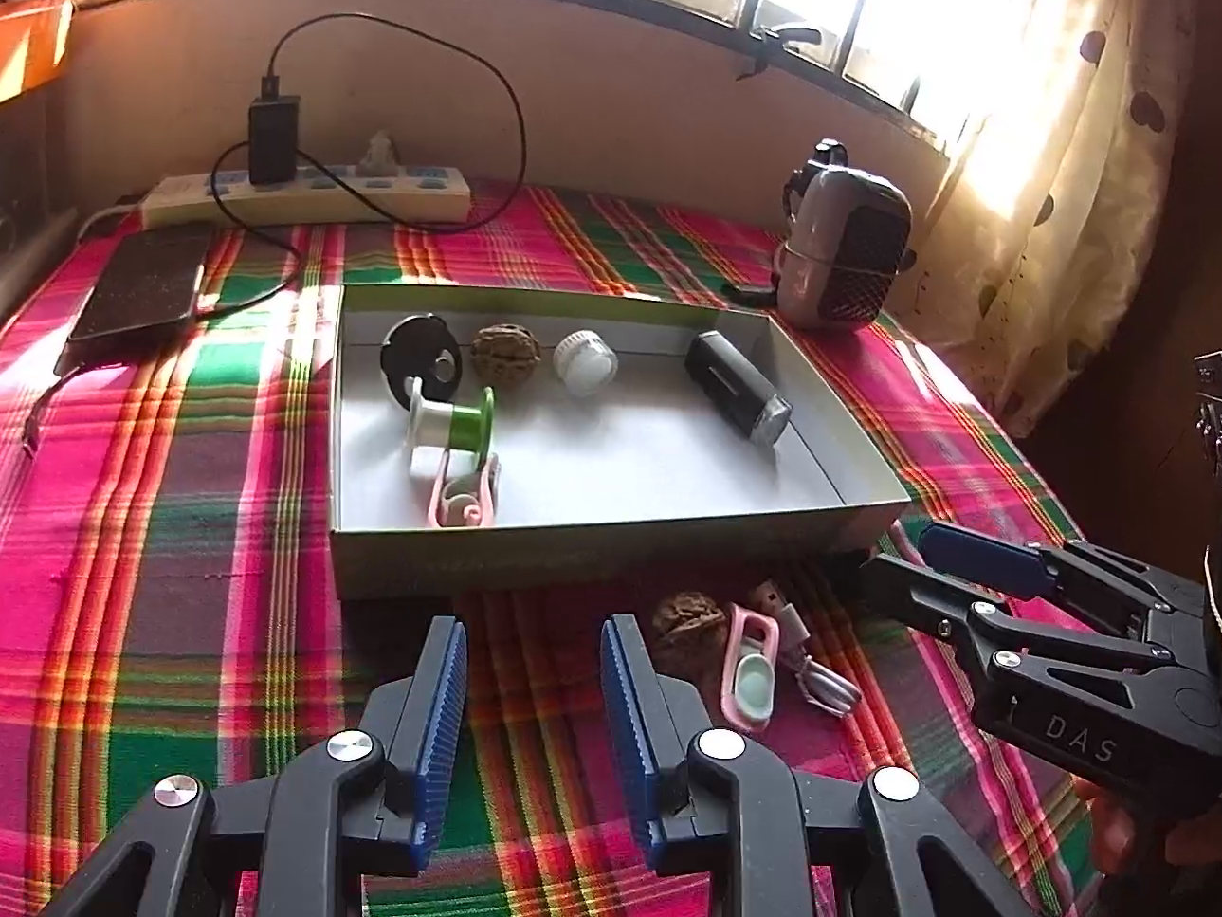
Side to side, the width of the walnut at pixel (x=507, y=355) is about 30 mm.
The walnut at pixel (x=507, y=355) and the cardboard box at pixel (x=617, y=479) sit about 74 mm from each other.
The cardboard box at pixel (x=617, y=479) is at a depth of 246 mm.
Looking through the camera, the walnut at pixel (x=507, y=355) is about 258 mm away.
